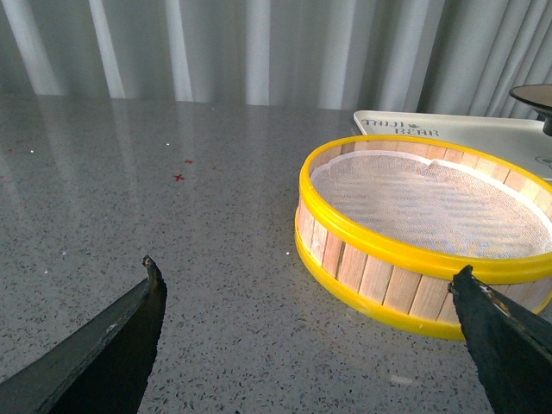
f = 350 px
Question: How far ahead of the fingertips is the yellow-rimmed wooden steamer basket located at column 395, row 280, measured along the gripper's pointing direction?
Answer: About 0.092 m

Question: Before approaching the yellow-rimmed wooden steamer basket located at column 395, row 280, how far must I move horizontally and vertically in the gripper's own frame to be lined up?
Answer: 0.069 m to the right, 0.079 m down

